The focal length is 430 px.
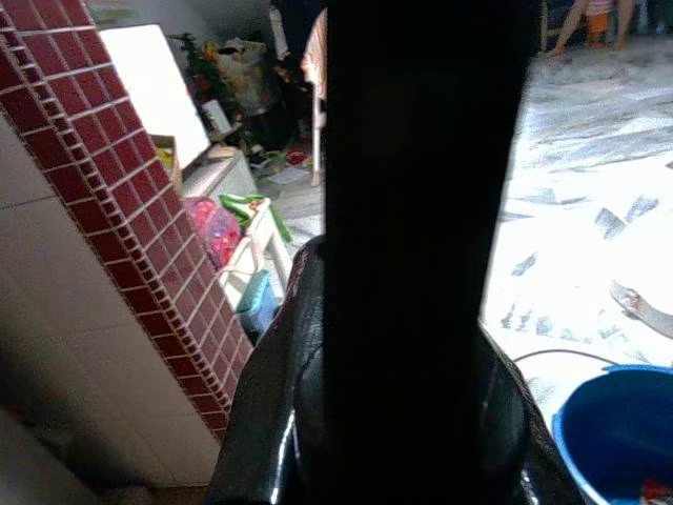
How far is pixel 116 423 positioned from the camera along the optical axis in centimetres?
89.9

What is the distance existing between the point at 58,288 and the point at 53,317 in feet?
0.256

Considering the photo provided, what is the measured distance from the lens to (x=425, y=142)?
53 mm

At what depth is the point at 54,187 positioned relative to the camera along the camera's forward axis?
597 millimetres

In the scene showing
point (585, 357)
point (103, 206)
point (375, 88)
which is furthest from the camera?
point (585, 357)

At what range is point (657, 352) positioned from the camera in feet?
3.157

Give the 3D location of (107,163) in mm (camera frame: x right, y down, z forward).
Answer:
(-336, -129, 617)

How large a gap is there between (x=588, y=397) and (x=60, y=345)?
94.2cm

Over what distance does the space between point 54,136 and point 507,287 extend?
1.173 m

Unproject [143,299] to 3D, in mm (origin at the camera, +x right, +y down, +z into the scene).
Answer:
(-316, 77, 687)

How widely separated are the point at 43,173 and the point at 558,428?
842 millimetres

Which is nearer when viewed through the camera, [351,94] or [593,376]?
[351,94]

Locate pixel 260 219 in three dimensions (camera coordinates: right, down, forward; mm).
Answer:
(-227, -95, 1236)

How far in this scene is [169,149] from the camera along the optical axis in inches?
47.06

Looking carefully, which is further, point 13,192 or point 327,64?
point 13,192

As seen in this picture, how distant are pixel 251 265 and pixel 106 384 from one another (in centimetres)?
43.1

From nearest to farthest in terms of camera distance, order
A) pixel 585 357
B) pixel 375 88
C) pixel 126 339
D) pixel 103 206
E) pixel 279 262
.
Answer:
pixel 375 88, pixel 103 206, pixel 126 339, pixel 585 357, pixel 279 262

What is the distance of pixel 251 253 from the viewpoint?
113.2cm

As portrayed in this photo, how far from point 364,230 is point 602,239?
60.06 inches

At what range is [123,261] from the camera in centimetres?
65.0

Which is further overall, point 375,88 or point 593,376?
point 593,376

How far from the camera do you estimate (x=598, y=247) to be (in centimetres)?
130.5

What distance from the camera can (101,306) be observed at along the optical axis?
0.715 m
